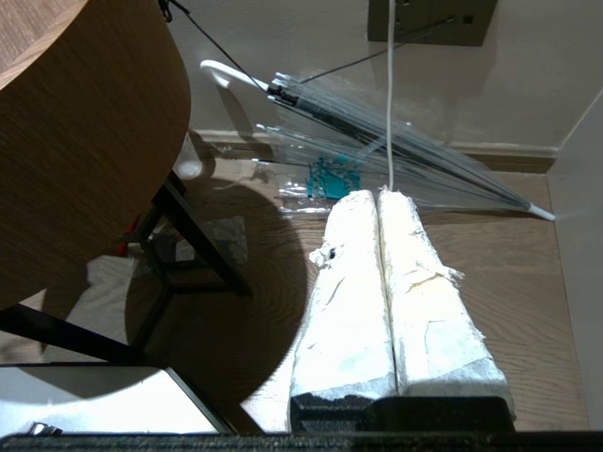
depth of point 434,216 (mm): 795
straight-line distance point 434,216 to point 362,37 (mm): 380
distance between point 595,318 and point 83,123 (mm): 731
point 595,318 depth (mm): 602
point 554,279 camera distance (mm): 713
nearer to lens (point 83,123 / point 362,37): point 83,123
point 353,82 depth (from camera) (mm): 666
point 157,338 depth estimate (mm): 746
